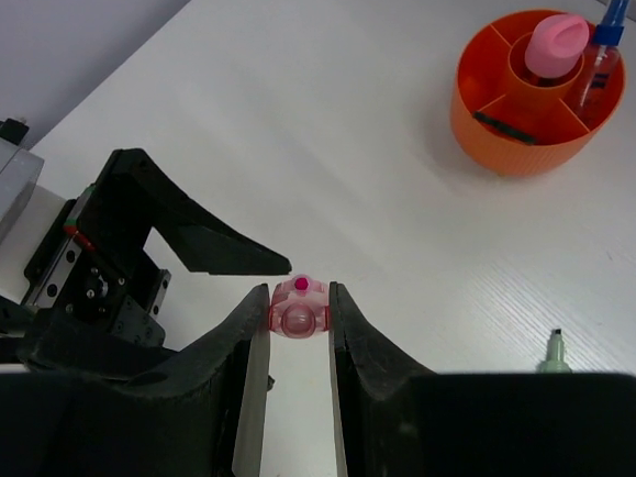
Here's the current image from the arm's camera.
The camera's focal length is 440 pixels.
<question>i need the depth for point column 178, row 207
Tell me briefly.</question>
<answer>The range from the camera to point column 178, row 207 is 261 mm.</answer>
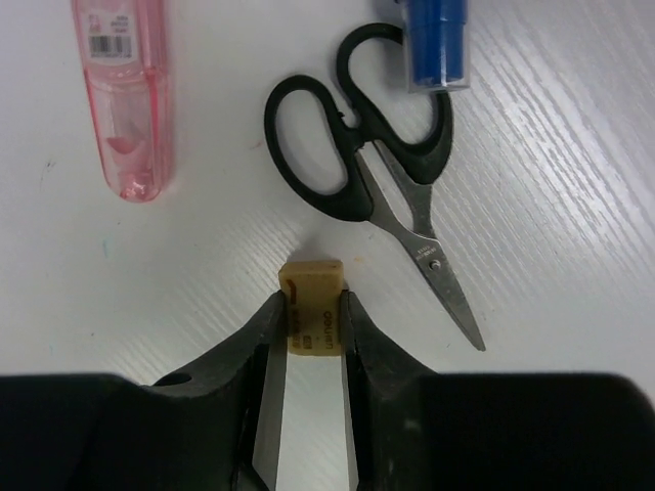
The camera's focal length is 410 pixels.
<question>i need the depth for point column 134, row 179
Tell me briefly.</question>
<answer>The range from the camera to point column 134, row 179 is 141 mm.</answer>
